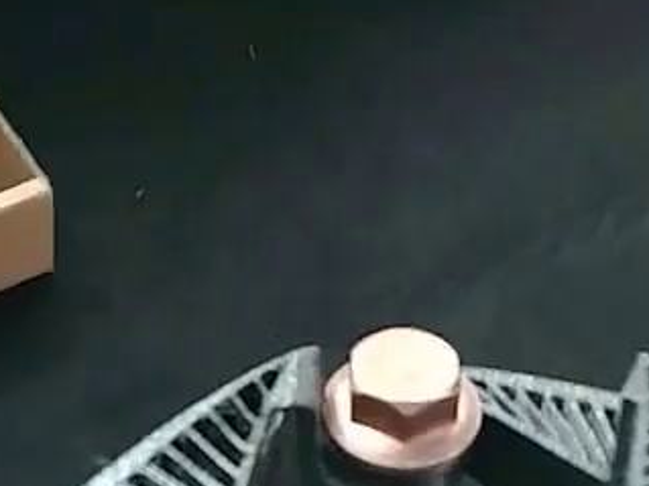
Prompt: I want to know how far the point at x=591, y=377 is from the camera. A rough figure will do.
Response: Roughly 0.32 metres from the viewpoint.

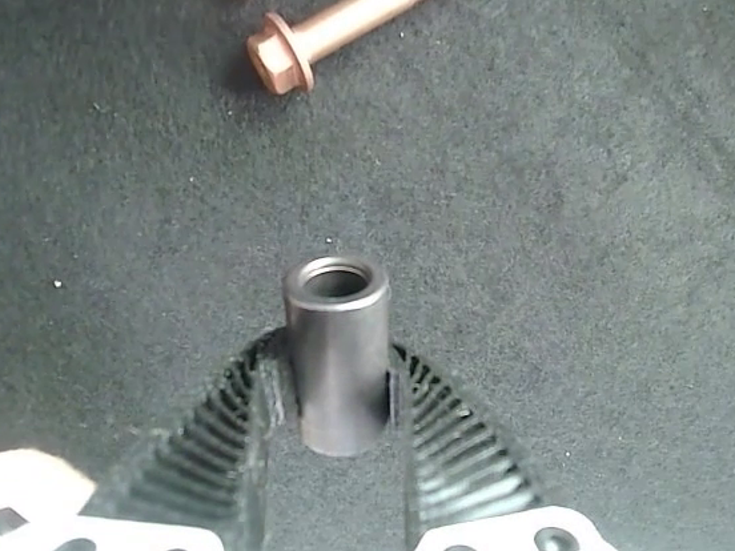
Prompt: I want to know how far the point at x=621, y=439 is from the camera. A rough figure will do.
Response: Roughly 0.22 metres from the viewpoint.

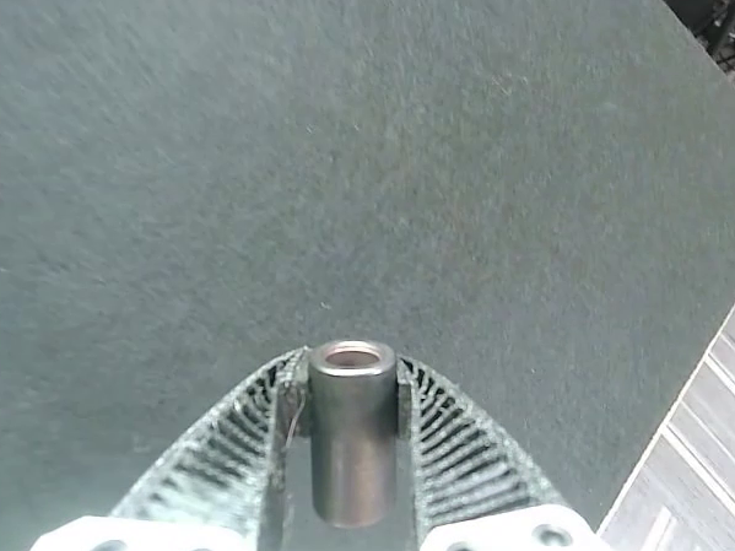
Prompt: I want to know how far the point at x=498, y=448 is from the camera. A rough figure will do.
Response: Roughly 0.10 metres from the viewpoint.

